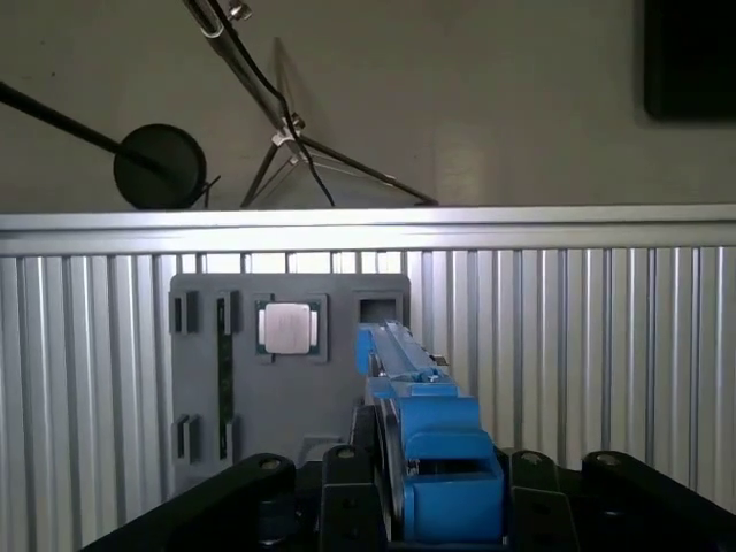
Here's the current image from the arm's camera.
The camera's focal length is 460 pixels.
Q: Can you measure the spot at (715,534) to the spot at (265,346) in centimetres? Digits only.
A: 33
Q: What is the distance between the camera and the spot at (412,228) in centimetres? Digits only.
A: 40
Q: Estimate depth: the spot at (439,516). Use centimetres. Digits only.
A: 10
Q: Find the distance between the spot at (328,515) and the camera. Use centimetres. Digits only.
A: 8
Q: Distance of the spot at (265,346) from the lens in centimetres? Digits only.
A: 38
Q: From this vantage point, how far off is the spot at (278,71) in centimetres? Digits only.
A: 118
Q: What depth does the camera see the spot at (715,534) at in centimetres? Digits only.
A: 8
